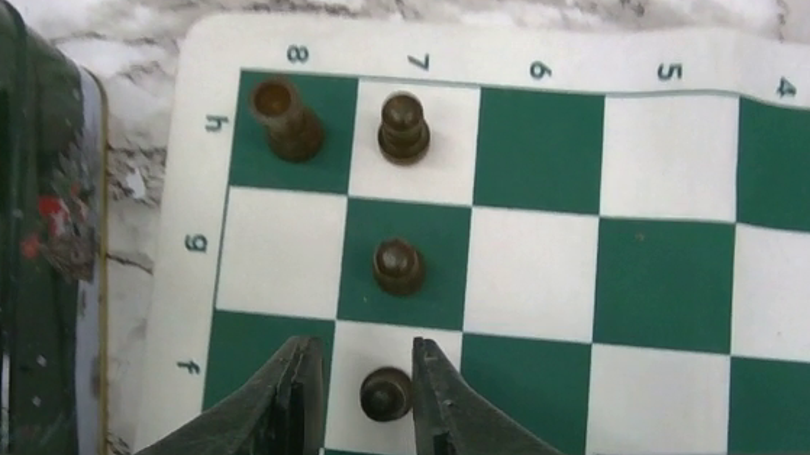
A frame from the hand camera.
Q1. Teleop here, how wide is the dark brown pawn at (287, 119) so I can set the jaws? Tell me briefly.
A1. Roughly 1.2 cm.

